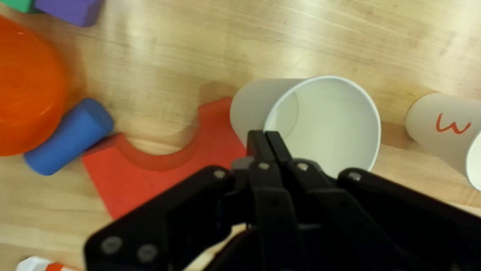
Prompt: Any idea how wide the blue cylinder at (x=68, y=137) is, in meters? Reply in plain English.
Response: The blue cylinder at (x=68, y=137) measures 0.031 m across.

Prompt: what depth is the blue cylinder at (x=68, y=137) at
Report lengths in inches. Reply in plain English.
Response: The range from the camera to the blue cylinder at (x=68, y=137) is 10.7 in.

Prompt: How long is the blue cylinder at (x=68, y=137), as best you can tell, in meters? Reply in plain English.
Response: The maximum extent of the blue cylinder at (x=68, y=137) is roughly 0.081 m.

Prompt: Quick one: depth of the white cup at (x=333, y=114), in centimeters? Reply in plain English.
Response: The white cup at (x=333, y=114) lies at roughly 22.3 cm from the camera.

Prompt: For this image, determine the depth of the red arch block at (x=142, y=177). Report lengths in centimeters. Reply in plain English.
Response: From the lens, the red arch block at (x=142, y=177) is about 29.3 cm away.

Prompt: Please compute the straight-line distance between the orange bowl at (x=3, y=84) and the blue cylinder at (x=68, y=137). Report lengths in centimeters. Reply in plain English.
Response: The straight-line distance between the orange bowl at (x=3, y=84) and the blue cylinder at (x=68, y=137) is 8.1 cm.

